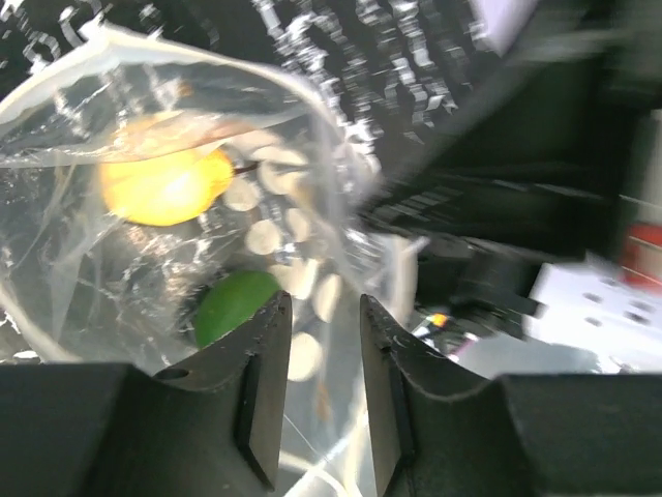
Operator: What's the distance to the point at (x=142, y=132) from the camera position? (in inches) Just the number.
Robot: 12
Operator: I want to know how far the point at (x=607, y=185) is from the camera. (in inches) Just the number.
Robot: 4
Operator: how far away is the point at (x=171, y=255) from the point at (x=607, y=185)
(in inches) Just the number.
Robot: 12
